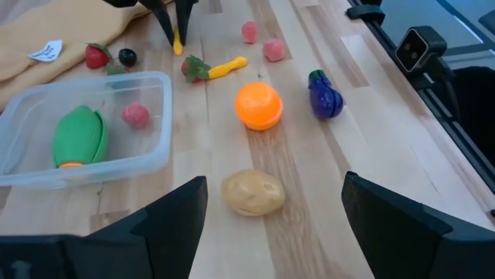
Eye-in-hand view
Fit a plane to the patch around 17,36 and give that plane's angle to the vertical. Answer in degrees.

82

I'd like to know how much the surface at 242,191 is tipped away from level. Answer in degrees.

14

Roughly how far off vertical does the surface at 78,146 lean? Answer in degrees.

76

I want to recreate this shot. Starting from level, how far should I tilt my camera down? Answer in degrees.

56

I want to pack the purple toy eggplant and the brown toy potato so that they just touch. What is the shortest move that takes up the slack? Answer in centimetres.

10

